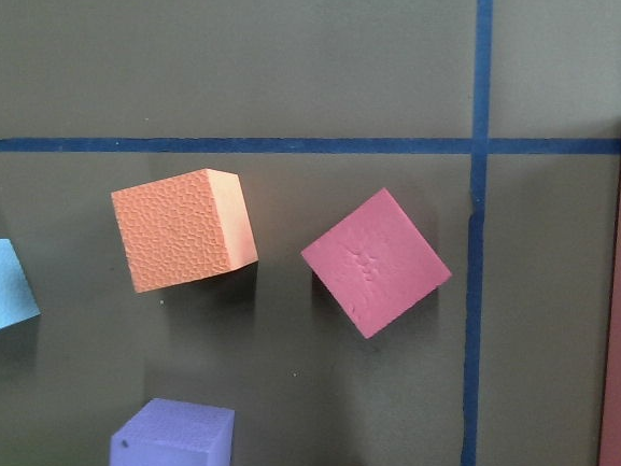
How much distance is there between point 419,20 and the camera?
0.32m

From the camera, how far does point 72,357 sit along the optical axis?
0.37m

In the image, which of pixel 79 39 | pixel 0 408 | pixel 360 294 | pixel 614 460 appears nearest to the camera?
pixel 360 294

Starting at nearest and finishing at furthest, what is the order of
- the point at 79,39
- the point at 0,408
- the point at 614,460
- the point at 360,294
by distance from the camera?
the point at 360,294 < the point at 614,460 < the point at 79,39 < the point at 0,408

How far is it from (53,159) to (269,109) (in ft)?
0.52

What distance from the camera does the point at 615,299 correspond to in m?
0.31

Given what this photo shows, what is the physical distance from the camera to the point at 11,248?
365 mm

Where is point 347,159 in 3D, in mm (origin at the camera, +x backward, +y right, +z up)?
(-332, 24, 49)

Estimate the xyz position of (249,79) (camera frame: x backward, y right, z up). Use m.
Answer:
(-0.336, -0.041, 0.103)

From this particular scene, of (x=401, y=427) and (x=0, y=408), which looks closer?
(x=401, y=427)

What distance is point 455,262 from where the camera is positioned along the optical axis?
1.074 ft

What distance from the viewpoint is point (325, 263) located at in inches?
10.98

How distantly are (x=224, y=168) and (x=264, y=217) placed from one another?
0.04 metres

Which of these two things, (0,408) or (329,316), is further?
(0,408)

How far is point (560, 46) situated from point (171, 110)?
0.26 metres

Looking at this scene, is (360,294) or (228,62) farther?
(228,62)

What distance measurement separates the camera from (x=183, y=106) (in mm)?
343

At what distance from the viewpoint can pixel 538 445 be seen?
0.33 m

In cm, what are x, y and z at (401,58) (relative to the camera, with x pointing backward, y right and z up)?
(-32.3, 6.0, 11.3)

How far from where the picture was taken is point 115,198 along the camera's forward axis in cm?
29.0

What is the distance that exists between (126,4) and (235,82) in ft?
0.30

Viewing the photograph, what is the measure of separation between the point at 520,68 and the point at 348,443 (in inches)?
10.83

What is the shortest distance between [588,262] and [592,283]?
14mm
